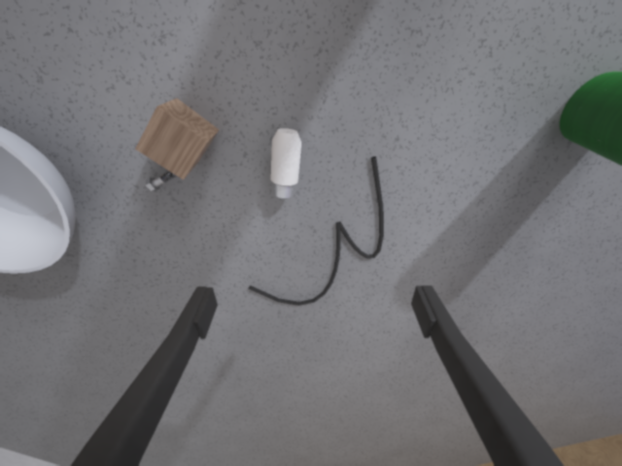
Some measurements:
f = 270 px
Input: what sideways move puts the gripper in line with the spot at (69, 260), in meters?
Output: Left: 0.226 meters.
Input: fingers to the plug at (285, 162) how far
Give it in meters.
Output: About 0.110 meters.
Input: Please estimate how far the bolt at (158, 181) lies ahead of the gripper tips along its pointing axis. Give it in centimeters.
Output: About 11.5 centimeters.
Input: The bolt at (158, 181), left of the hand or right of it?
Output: Left.
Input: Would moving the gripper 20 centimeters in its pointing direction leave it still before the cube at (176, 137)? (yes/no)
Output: No.
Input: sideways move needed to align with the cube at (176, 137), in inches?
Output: Left: 3.3 inches.
